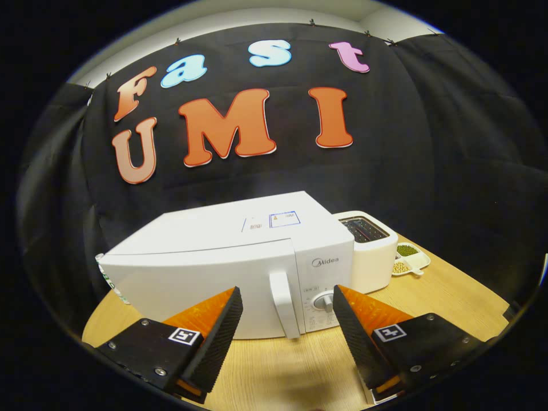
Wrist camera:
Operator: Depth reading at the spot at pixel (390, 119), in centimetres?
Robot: 60.1 centimeters
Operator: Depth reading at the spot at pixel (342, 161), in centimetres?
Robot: 65.7 centimeters
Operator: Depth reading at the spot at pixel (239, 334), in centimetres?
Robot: 25.0 centimeters
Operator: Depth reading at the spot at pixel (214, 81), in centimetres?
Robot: 54.5 centimeters
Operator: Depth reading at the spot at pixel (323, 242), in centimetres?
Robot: 19.6 centimeters
